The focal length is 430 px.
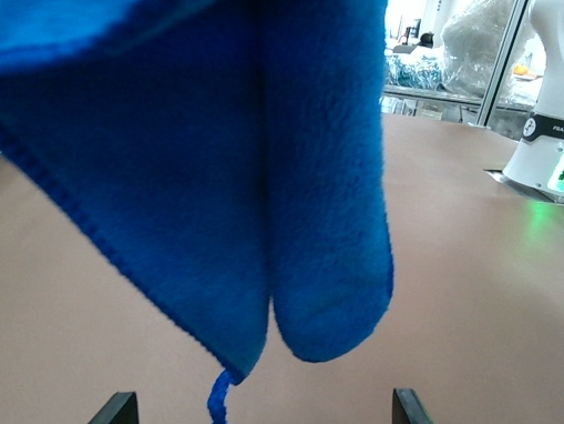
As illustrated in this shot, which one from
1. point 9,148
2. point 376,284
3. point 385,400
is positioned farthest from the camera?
point 385,400

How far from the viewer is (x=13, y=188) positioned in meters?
0.610

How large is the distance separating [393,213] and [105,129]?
1.994ft

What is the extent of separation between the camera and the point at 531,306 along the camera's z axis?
1.538ft

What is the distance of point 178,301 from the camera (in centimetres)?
14.1

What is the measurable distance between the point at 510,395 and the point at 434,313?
113 millimetres

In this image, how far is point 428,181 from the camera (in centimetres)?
86.4

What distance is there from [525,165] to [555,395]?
66.5cm

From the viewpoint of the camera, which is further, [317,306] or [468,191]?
[468,191]

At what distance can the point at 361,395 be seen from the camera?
32.2 cm

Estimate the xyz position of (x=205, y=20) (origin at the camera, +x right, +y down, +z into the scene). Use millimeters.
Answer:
(-20, -50, 115)

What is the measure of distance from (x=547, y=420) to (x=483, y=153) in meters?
0.975

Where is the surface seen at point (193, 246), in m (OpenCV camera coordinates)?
(-0.029, 0.011, 0.140)

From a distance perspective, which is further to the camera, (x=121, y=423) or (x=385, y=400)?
(x=385, y=400)

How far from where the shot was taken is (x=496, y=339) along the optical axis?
1.336ft

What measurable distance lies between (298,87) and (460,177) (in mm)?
889

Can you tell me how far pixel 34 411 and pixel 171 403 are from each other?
0.087m

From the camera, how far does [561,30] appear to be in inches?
31.63

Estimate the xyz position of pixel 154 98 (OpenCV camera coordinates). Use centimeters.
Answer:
(-3.4, -3.0, 11.8)

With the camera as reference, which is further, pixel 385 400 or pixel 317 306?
pixel 385 400

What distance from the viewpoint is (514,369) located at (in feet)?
1.208

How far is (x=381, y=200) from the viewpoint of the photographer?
5.78 inches

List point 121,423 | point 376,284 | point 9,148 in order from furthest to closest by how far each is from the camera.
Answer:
point 376,284, point 121,423, point 9,148
